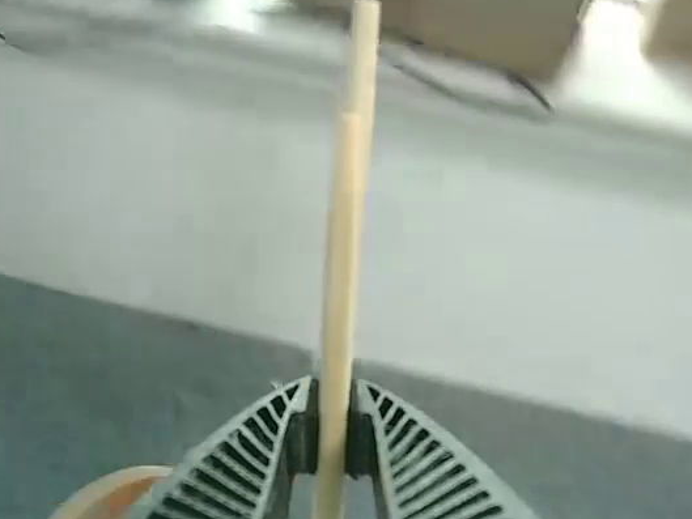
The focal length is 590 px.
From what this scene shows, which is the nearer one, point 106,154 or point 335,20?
point 335,20

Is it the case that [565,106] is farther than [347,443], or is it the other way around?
[565,106]

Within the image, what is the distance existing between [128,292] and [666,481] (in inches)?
19.07

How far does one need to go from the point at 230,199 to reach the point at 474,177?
18.8 cm

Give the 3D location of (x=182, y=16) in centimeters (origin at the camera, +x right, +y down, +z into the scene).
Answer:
(-9.9, -14.7, 36.9)

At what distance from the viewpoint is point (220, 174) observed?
451mm

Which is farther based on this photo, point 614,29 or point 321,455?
point 614,29

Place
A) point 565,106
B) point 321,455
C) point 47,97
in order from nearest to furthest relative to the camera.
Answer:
point 321,455 < point 565,106 < point 47,97

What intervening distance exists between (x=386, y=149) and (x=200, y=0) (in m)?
0.146

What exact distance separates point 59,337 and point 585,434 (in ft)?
1.476

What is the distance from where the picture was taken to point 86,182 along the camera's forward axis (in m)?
0.490

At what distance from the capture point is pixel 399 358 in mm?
519

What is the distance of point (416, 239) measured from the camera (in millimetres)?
442

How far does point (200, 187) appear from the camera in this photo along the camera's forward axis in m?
0.463

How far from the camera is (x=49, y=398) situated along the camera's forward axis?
46.8 cm

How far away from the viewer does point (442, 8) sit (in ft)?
1.097

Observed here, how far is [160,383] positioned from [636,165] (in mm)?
388

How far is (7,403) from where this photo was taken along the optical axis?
46.2 cm

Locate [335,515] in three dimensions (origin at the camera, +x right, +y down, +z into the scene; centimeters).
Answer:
(-0.2, 5.5, 12.6)

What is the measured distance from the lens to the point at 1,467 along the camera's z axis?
420 millimetres

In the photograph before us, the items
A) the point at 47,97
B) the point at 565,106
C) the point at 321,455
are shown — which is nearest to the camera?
the point at 321,455

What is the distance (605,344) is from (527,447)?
10.2cm

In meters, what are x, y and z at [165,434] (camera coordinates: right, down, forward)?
(-0.136, 0.132, 0.449)
